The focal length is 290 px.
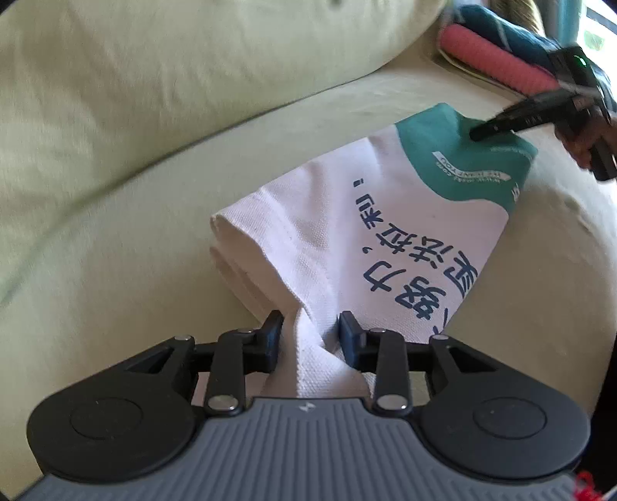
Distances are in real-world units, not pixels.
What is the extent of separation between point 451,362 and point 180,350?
0.277 feet

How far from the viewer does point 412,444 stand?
0.045 m

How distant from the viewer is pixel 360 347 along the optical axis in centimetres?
10.2

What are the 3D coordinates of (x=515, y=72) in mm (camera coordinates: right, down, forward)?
(446, -399, 414)

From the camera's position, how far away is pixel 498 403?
0.167ft

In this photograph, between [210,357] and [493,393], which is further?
[210,357]

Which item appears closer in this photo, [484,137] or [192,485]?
[192,485]

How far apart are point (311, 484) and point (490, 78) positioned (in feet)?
2.381

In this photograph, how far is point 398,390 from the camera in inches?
2.53

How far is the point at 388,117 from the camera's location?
13.72 inches

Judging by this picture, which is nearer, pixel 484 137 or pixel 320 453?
pixel 320 453

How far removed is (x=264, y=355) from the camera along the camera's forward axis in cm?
9.4

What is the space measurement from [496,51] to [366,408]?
723 millimetres

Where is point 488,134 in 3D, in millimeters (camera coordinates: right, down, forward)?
(192, -131, 249)

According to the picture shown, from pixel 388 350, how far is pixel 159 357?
0.241 feet

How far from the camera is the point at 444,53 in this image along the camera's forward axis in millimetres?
482

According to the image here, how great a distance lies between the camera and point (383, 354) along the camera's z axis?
85mm
